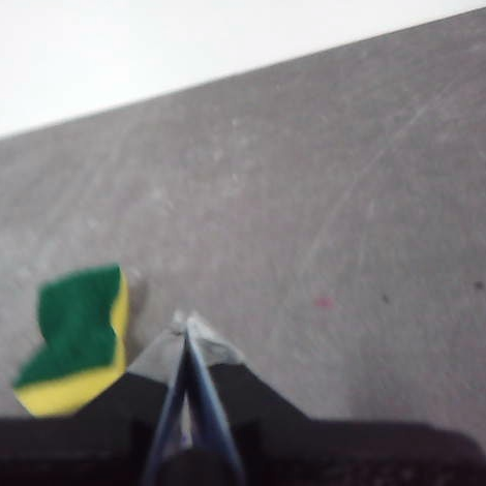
The sponge at (x=78, y=338) is the target. How far do I shift sideways and vertically to align? -> left: 7.1 cm / down: 10.0 cm
In gripper-forward terms, how far away is the sponge at (x=78, y=338) from the tips? -> 14.6 cm
